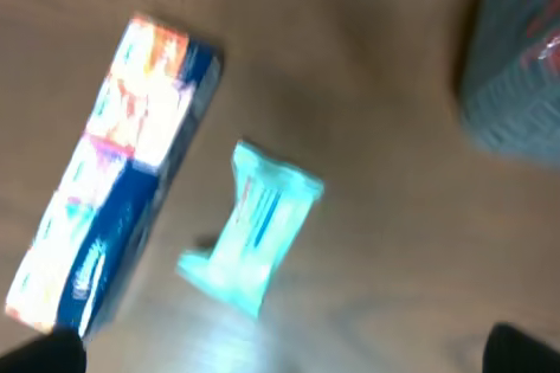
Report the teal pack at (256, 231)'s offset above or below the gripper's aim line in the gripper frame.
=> Move the gripper 8.6 cm down.
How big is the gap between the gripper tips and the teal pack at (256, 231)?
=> That's about 23.4 cm.
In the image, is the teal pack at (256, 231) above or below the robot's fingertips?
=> In the image, the teal pack at (256, 231) is above the robot's fingertips.
